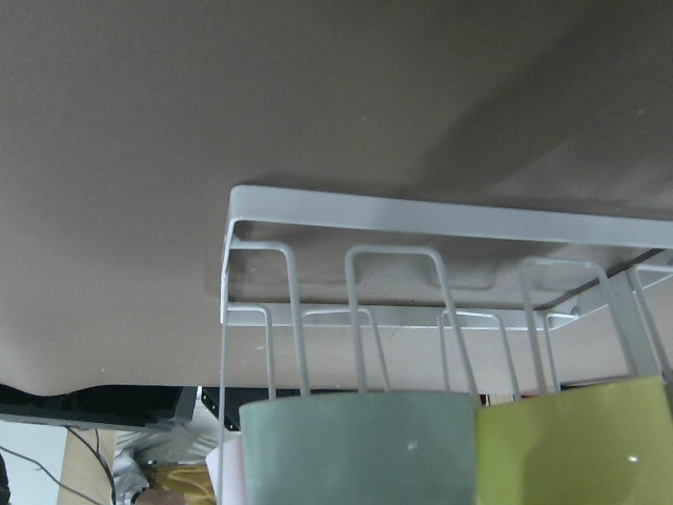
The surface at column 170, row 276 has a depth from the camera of 10in.
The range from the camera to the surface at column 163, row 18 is 5in.
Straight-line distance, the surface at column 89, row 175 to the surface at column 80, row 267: 3in.
